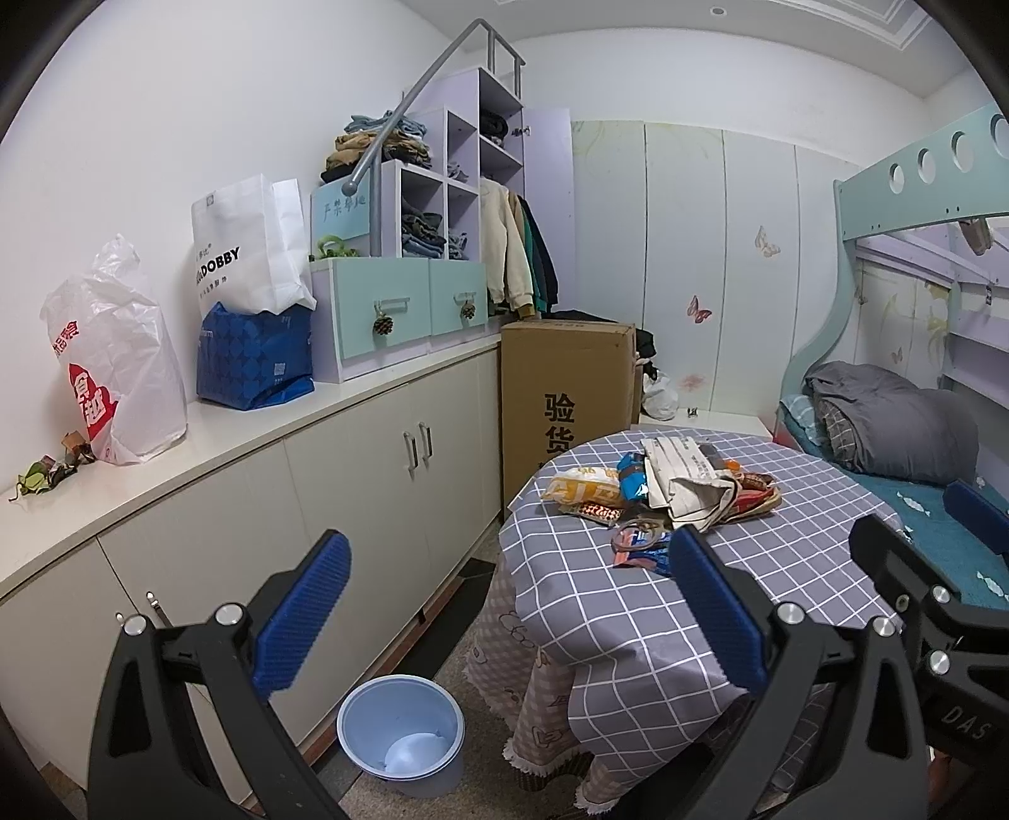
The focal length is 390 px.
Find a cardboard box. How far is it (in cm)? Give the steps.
Pixel: (569, 391)
Endpoints: (501, 413), (633, 411)
Apparent span = √((633 − 501)² + (413 − 411)²) = 132 px
Physical span ≈ 47.4 cm
Distance from the camera = focal length × physical span ÷ apparent span = 390 × 47.4 ÷ 132 = 140.0 cm
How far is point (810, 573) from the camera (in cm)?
30.4
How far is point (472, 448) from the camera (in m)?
1.287
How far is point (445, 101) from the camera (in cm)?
120.2
